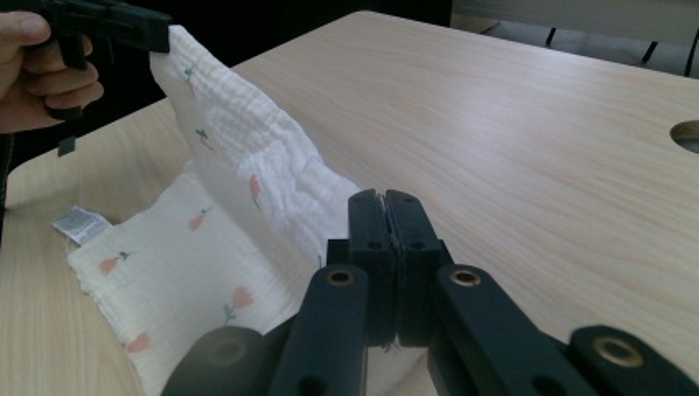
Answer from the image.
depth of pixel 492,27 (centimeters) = 192.5
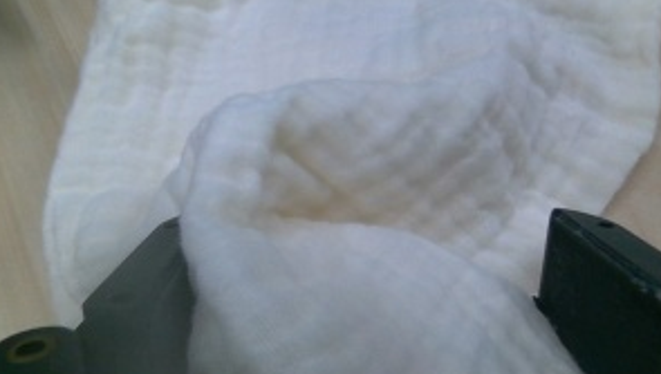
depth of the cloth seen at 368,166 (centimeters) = 9.6
